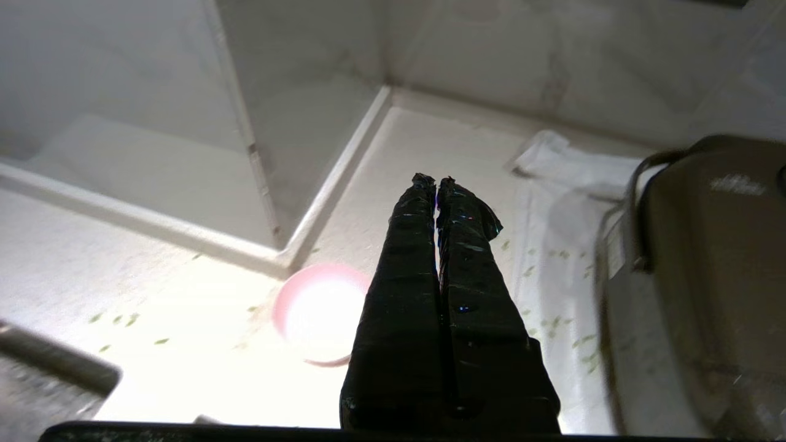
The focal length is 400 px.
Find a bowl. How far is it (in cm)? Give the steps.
Position in the image: (309, 312)
Edges: (303, 359), (330, 263)
Apparent span = sqrt((330 - 303)^2 + (359 - 263)^2) = 100 px
True span: about 11.2 cm
Distance from the camera = focal length * true span / apparent span = 400 * 11.2 / 100 = 44.8 cm
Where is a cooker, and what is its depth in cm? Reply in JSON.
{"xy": [707, 276], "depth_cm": 32.6}
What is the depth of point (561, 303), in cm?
52.0
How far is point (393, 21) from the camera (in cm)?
66.8
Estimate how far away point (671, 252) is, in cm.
37.3
